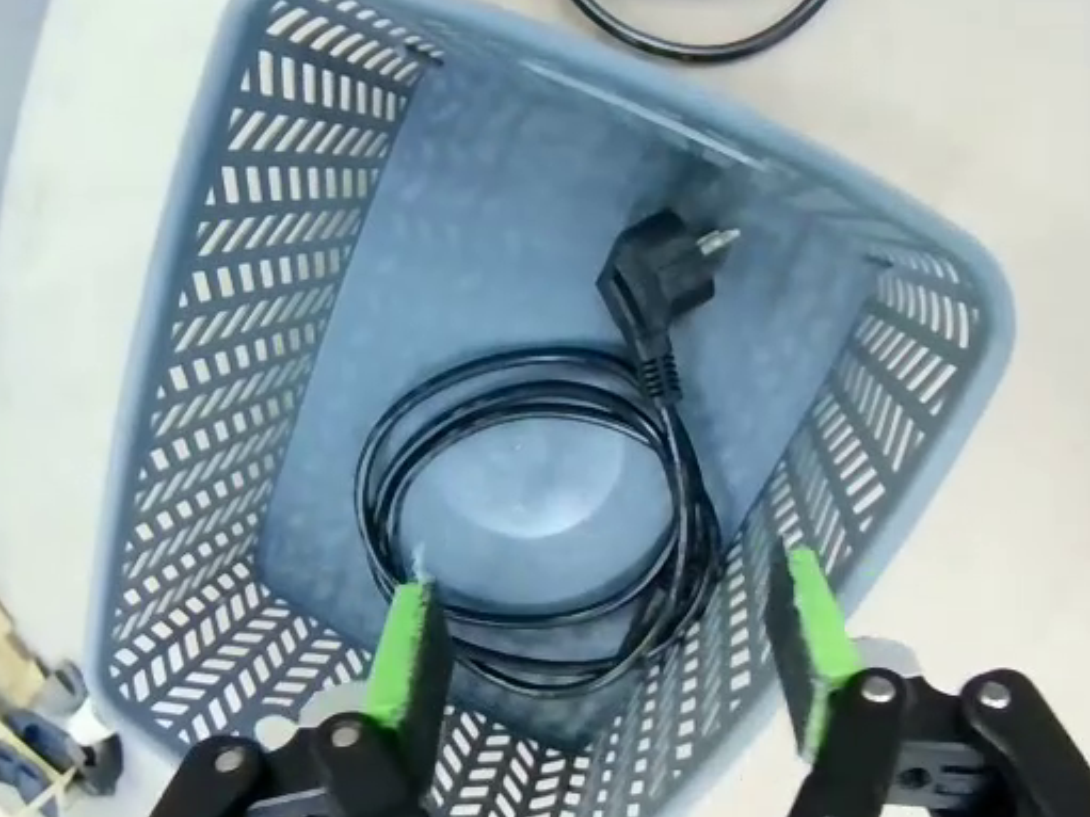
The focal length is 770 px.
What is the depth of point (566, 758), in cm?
36.1
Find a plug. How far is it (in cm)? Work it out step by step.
Pixel: (660, 269)
Endpoints: (598, 277), (688, 311)
Size in the image = sqrt((688 - 598)**2 + (311 - 277)**2) = 96 px
True size ~ 3.4 cm
Depth = focal length * true size / size in the image = 770 * 3.4 / 96 = 27.3 cm
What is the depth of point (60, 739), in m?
2.131
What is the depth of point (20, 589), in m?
2.038
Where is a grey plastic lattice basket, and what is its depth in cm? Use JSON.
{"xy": [431, 152], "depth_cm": 31.1}
